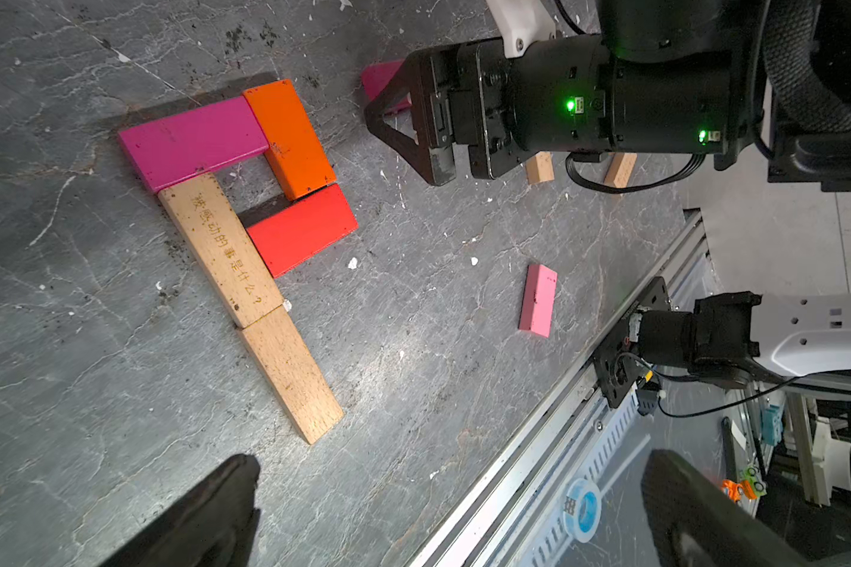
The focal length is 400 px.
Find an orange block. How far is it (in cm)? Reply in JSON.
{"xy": [297, 158], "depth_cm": 23.4}
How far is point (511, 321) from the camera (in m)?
0.37
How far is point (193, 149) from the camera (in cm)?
20.0
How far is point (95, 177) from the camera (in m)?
0.19
